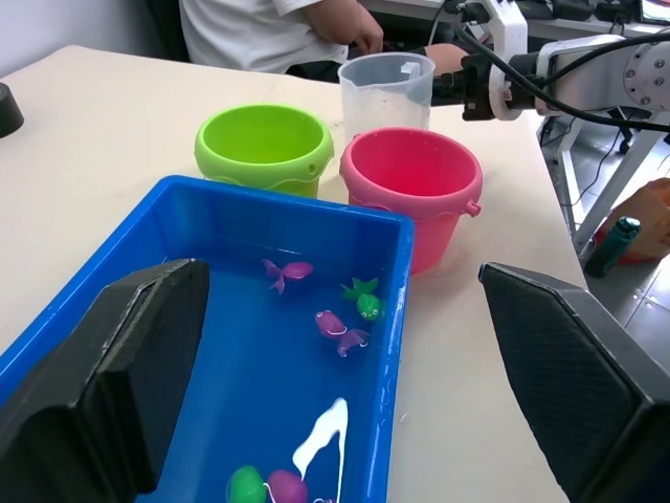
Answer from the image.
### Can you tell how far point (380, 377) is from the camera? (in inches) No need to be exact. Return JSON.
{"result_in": 8}

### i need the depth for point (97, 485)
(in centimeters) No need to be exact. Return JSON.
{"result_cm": 6}

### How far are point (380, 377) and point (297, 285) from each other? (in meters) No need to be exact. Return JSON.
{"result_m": 0.14}

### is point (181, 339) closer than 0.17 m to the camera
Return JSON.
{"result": true}

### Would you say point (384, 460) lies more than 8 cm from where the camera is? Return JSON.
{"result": true}

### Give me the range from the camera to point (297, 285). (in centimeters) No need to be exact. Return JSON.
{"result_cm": 34}

